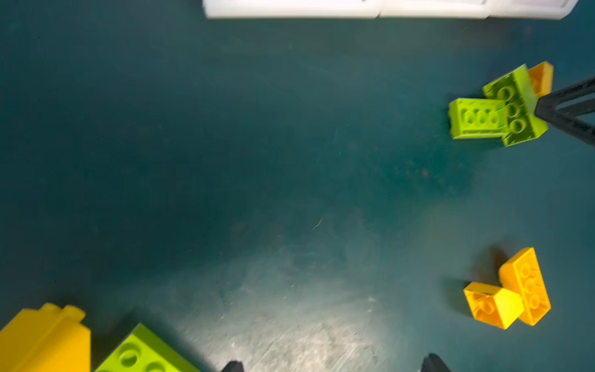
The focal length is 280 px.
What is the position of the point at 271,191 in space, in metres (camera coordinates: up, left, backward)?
(-0.004, 0.017, -0.196)

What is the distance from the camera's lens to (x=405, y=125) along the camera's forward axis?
0.232 metres

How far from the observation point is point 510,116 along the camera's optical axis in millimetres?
243

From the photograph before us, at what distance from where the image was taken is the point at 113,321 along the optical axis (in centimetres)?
16.7

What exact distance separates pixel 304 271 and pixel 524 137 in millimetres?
240

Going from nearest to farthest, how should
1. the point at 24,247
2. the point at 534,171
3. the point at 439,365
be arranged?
the point at 439,365 < the point at 24,247 < the point at 534,171

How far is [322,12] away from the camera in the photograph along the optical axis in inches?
7.12

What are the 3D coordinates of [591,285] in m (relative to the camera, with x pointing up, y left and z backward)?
(-0.115, -0.368, -0.297)

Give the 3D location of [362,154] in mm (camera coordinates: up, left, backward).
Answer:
(24, -53, -218)

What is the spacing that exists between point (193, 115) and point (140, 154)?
0.123ft

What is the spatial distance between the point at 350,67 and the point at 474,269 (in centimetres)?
20.9

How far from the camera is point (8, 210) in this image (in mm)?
159

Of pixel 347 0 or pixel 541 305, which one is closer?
pixel 347 0

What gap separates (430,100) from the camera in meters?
0.241

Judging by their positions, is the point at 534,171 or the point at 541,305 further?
the point at 534,171

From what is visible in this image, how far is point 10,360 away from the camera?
5.19 inches

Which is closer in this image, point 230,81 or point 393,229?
point 230,81

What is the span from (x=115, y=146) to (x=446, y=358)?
11.61 inches

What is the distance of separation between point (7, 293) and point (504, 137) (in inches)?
14.92

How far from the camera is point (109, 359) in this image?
0.491ft

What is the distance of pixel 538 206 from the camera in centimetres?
27.6

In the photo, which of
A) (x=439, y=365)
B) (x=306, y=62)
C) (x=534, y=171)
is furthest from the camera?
(x=534, y=171)

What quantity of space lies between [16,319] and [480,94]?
1.204 ft
